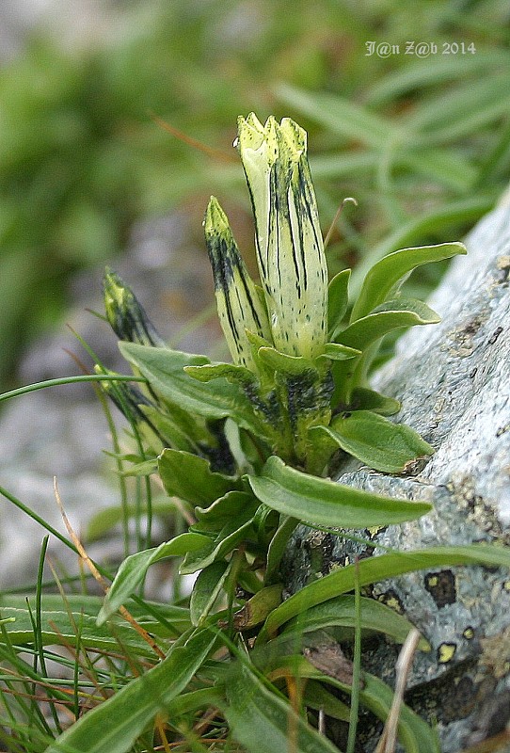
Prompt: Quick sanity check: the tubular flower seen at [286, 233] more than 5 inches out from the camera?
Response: Yes.

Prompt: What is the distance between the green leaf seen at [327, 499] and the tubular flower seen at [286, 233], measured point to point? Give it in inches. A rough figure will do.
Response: It's about 2 inches.

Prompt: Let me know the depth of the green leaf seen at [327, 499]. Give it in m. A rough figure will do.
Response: Depth: 0.19 metres.

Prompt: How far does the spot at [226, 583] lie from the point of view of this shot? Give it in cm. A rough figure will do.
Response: The camera is 21 centimetres from the spot at [226, 583].

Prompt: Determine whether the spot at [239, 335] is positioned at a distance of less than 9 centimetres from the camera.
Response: No.

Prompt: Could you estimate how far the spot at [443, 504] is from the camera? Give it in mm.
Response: About 192 millimetres from the camera.

